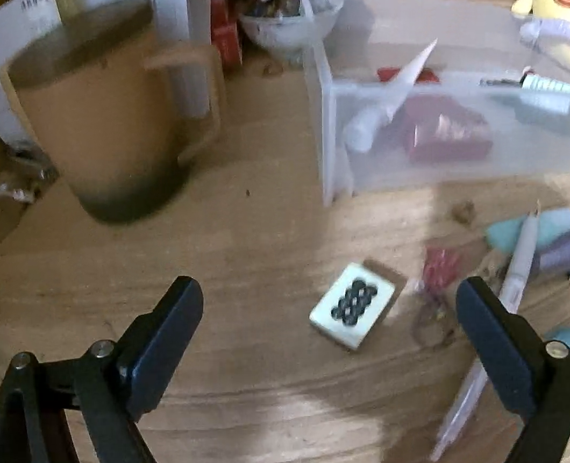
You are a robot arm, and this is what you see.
<question>Work out how far the tan lidded mug at 114,105 is from the white tube at 399,89. Roughly is fine.</question>
<answer>approx 133 mm</answer>
<question>distance camera the pink pen at 518,272
Roughly is fine.</question>
<answer>About 129 mm from the camera.</answer>
<question>does the tan lidded mug at 114,105 exceed 60 mm in distance from the camera
(yes/no)</question>
<answer>Yes.</answer>
<question>Depth comparison between the white tube at 399,89 and the red packet at 442,135: which is farther?</question>
<answer>The red packet is more distant.</answer>
<question>So how much further back is the spot at pixel 411,299 than the spot at pixel 104,344, then? Roughly is fine.</question>
<answer>Roughly 79 mm farther from the camera.</answer>
<question>In the actual world, the spot at pixel 411,299 is how far from the pink pen at 518,272? Roughly is fine.</question>
<answer>About 55 mm apart.</answer>
<question>what's the real distance the mahjong tile at 354,304 to the red packet at 442,135
Roughly is fine.</question>
<answer>98 mm or so.</answer>
